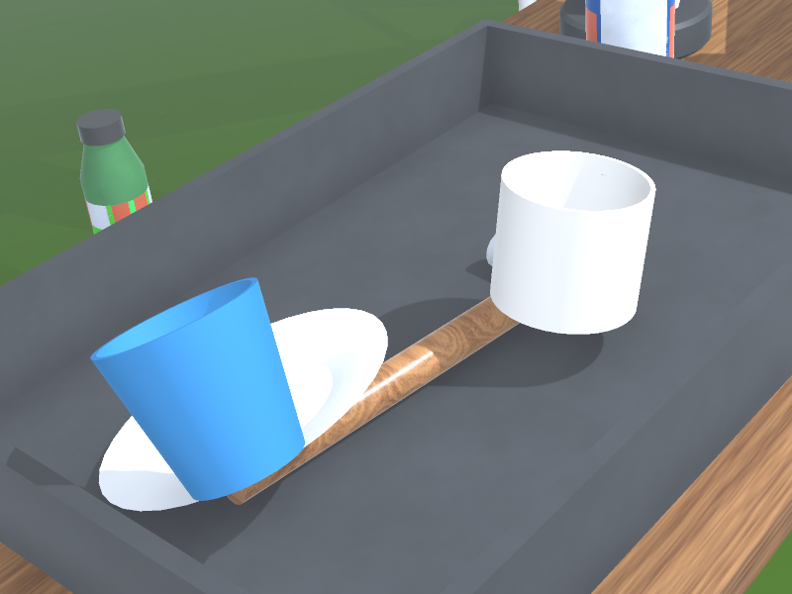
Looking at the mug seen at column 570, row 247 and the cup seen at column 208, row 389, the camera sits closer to the cup.
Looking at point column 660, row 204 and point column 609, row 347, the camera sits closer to point column 609, row 347.
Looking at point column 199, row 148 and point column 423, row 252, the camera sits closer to point column 423, row 252.
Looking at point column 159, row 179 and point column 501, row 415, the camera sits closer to point column 501, row 415.
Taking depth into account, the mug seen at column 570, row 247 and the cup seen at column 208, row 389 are twenty-four centimetres apart.
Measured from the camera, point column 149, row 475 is seventy-one centimetres away.
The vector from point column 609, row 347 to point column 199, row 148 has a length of one hundred eighty-nine centimetres.
